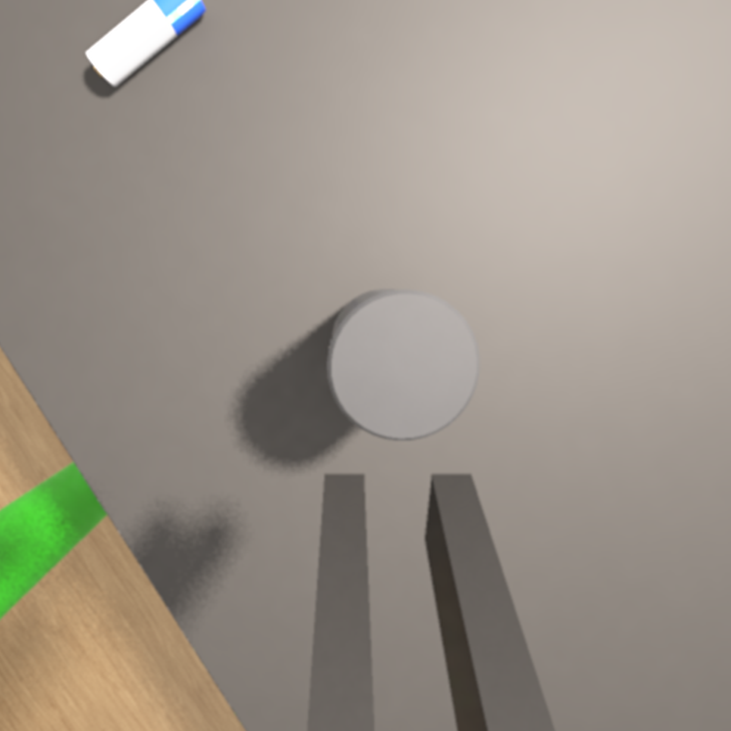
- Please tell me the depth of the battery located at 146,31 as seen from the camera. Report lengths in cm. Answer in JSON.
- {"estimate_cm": 18.9}
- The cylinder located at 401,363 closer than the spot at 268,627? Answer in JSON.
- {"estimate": true}
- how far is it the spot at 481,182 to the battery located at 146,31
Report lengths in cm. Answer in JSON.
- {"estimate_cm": 15.2}
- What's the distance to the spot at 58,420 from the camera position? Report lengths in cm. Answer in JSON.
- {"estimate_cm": 22.5}
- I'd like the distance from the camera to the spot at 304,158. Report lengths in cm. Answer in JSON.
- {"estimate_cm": 21.2}
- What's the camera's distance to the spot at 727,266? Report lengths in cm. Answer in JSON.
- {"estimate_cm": 23.0}
